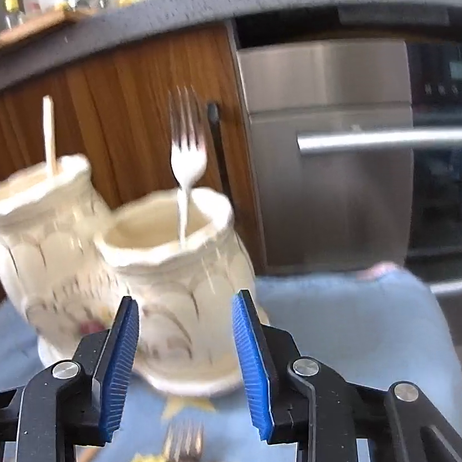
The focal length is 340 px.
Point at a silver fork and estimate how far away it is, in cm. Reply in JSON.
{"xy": [188, 167], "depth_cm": 21.4}
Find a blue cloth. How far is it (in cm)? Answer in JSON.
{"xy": [382, 330], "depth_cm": 21.6}
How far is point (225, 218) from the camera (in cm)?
18.0
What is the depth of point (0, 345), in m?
0.280
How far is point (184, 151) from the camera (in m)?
0.221
